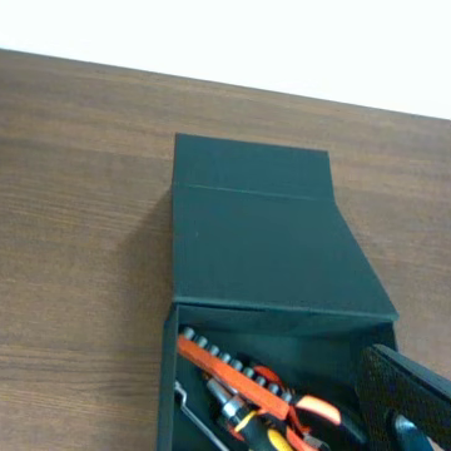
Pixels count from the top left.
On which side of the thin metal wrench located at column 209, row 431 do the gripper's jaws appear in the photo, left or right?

left

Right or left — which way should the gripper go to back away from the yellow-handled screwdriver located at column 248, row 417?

left

